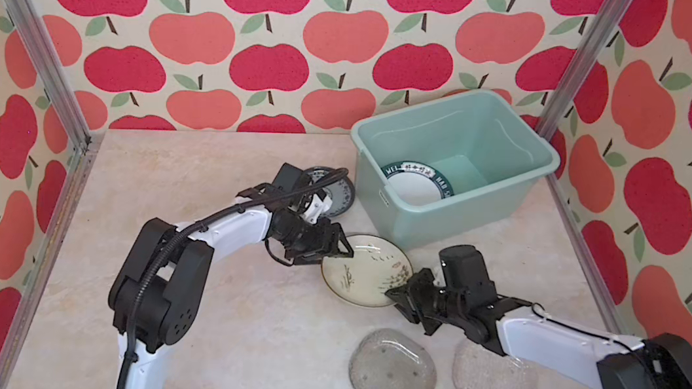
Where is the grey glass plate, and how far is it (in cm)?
(391, 372), 86.7 cm
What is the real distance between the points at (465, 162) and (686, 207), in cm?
45.0
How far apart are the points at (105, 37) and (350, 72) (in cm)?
55.7
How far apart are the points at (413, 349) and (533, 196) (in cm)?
49.5
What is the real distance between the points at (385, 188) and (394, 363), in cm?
32.0
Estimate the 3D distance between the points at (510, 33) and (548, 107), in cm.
25.1
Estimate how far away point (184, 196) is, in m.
1.13
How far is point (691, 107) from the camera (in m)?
0.81
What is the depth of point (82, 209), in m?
1.10
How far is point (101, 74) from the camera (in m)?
1.12
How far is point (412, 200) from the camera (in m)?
0.86
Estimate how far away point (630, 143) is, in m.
0.96
